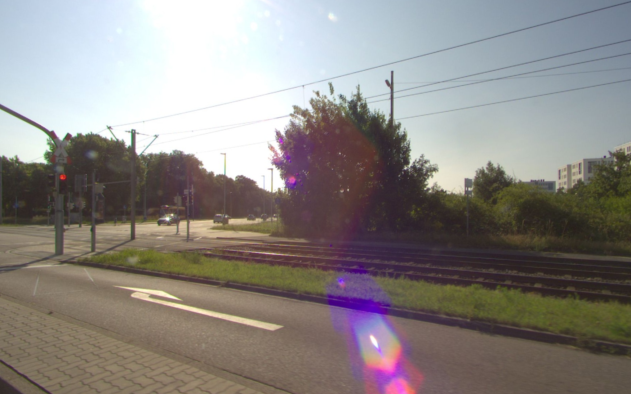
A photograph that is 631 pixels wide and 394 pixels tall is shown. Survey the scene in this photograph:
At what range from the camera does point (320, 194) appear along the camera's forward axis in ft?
91.6

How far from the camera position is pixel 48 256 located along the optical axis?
12921mm

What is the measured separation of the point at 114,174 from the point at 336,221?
220 ft

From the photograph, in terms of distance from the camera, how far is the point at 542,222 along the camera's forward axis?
1890cm

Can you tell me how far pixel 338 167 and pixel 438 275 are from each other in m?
17.4

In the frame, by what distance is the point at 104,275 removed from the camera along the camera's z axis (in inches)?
349

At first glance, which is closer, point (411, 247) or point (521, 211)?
point (411, 247)

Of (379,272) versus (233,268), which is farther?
(379,272)

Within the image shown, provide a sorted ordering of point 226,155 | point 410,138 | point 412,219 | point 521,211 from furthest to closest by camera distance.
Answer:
1. point 226,155
2. point 410,138
3. point 412,219
4. point 521,211

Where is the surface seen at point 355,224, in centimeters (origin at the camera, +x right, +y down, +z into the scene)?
(297, 196, 2598)

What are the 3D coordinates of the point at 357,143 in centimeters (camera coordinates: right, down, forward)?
(276, -335, 2322)

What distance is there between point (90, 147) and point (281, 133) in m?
64.6

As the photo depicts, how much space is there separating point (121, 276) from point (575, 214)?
825 inches

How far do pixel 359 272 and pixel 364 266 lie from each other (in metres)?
1.59

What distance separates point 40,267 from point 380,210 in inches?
861

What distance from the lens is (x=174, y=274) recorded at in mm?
8756

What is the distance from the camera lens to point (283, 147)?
27.9 meters

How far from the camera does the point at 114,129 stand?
23307 mm

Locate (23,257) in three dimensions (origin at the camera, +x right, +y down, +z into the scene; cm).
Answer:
(-1060, 211, 1268)

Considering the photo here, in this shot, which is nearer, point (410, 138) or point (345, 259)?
point (345, 259)

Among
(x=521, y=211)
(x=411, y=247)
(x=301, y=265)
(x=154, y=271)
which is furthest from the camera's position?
(x=521, y=211)

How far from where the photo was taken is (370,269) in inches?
459

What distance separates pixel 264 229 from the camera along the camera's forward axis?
31.4 meters
